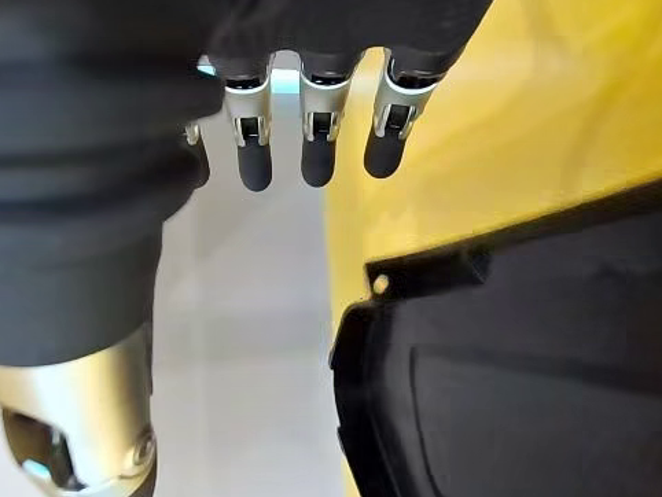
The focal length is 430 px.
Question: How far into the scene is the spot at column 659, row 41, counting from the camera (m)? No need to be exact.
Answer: 0.14

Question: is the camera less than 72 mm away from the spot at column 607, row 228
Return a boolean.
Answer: False

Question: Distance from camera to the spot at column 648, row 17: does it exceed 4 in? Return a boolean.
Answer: True

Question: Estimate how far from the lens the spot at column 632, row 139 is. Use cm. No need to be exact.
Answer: 15

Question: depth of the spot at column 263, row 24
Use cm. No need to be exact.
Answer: 7

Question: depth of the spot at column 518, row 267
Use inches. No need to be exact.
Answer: 6

